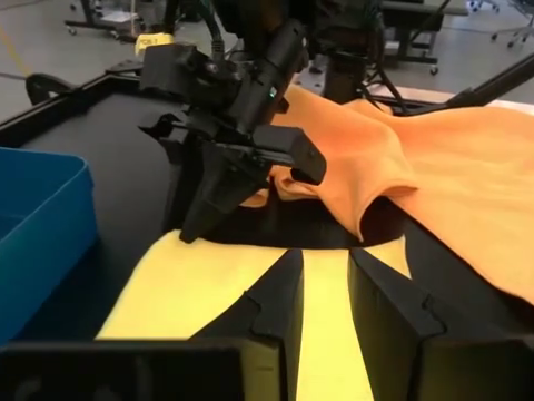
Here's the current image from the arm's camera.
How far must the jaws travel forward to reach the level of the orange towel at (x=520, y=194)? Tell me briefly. I'd say 252 mm.
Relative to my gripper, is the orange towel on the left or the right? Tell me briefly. Easy: right.
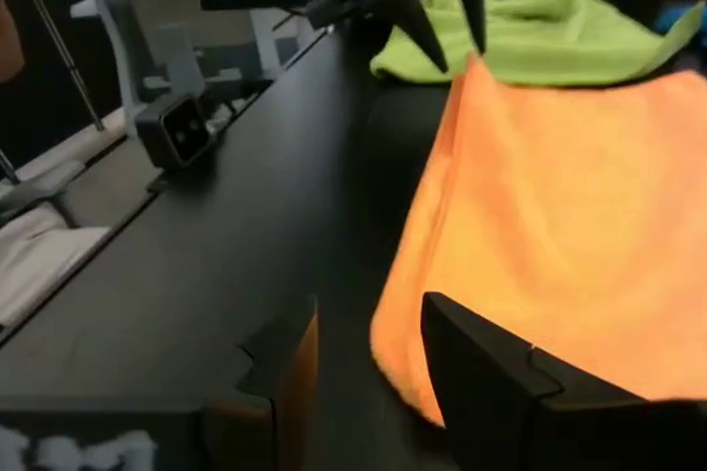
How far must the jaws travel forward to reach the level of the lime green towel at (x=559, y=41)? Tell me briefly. I'd say 329 mm.
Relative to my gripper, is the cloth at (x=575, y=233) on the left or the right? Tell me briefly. Easy: right.
